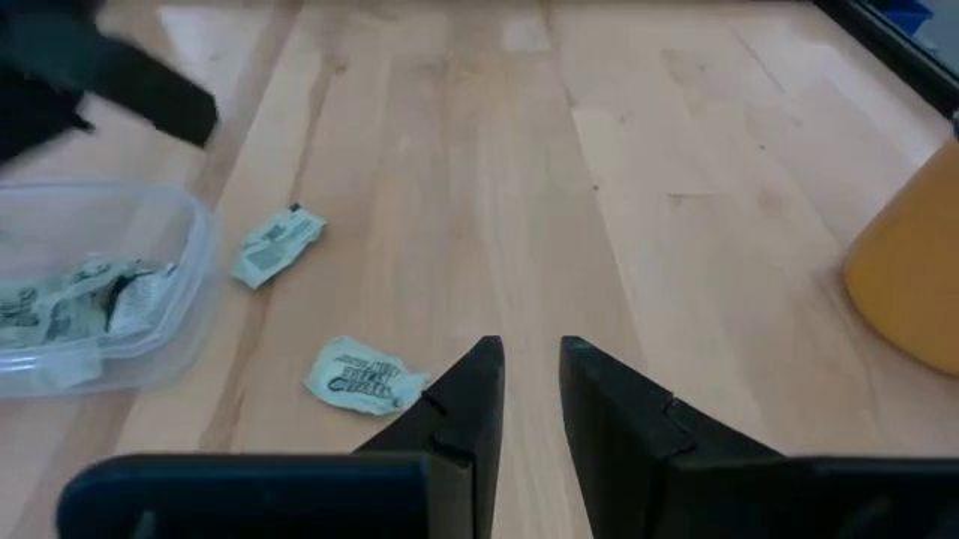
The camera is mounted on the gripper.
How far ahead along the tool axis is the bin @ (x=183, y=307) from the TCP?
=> Approx. 12.2 centimeters.
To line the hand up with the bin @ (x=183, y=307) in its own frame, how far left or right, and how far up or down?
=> Left 16.0 centimeters, then down 4.5 centimeters.
